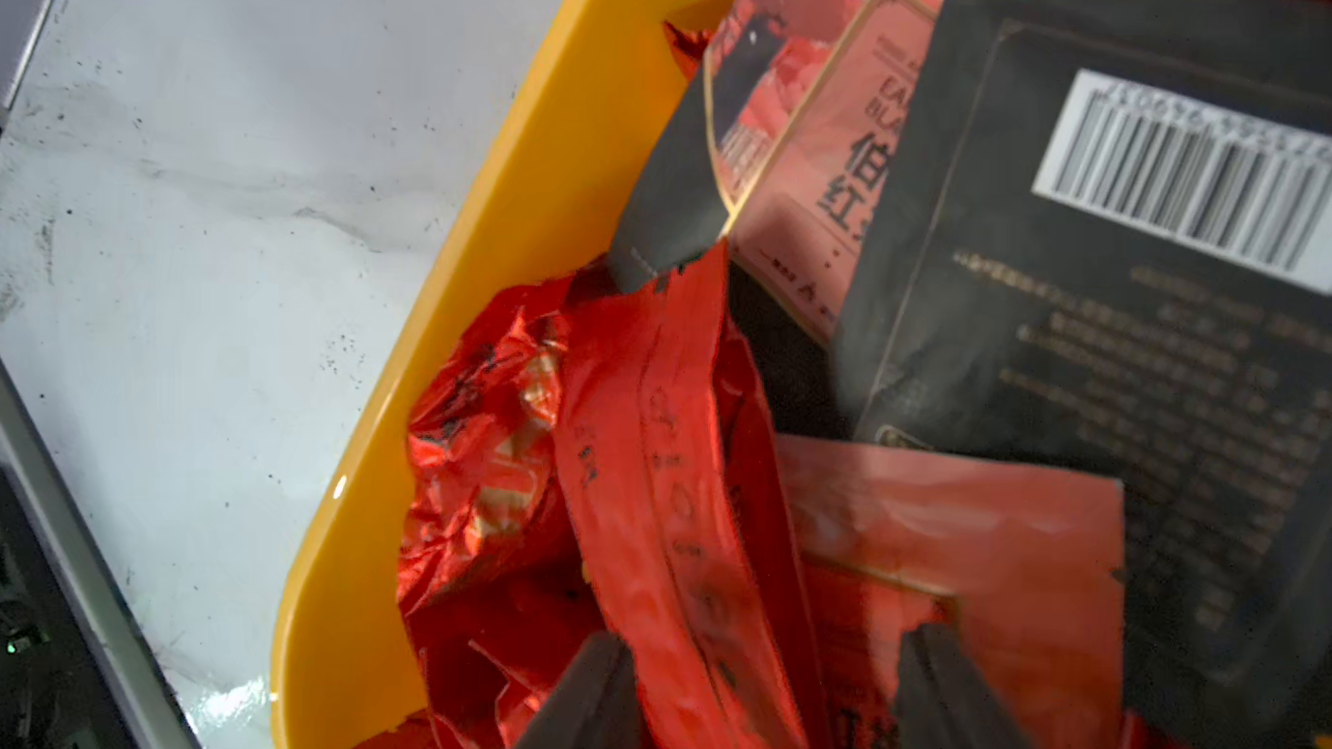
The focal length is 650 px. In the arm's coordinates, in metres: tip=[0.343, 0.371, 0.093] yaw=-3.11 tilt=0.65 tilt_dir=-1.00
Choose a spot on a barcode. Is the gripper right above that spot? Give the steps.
Barcode: pixel (1216, 194)
Going straight down, the gripper lands at: (766, 664)
Offset right in the image ≈ 0.060 m
Offset up in the image ≈ 0.061 m
Image right, in the arm's axes = (cos(yaw), sin(yaw)) = (cos(-3.11), sin(-3.11)) = (-1.000, -0.032)
Image up, in the arm's axes = (-sin(yaw), cos(yaw)) = (0.032, -1.000)
Move = offset right × image right + offset up × image up = 0.060 × (-1.000, -0.032) + 0.061 × (0.032, -1.000) = (-0.058, -0.063) m
New position = tip + move = (0.343, 0.371) + (-0.058, -0.063) = (0.285, 0.308) m
Length of the move = √((-0.058)² + (-0.063)²) = 0.086 m
Lined up (within 0.02 m)? 0.086 ≥ 0.02, so no
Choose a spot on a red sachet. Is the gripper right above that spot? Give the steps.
Red sachet: pixel (680, 492)
Going straight down, the gripper lands at: (766, 664)
Offset right in the image ≈ -0.011 m
Offset up in the image ≈ 0.023 m
Image right, in the arm's axes = (cos(yaw), sin(yaw)) = (cos(-3.11), sin(-3.11)) = (-1.000, -0.032)
Image up, in the arm's axes = (-sin(yaw), cos(yaw)) = (0.032, -1.000)
Move = offset right × image right + offset up × image up = -0.011 × (-1.000, -0.032) + 0.023 × (0.032, -1.000) = (0.012, -0.023) m
New position = tip + move = (0.343, 0.371) + (0.012, -0.023) = (0.355, 0.348) m
Length of the move = √(0.012² + (-0.023)²) = 0.026 m
Lined up (within 0.02 m)? 0.026 ≥ 0.02, so no
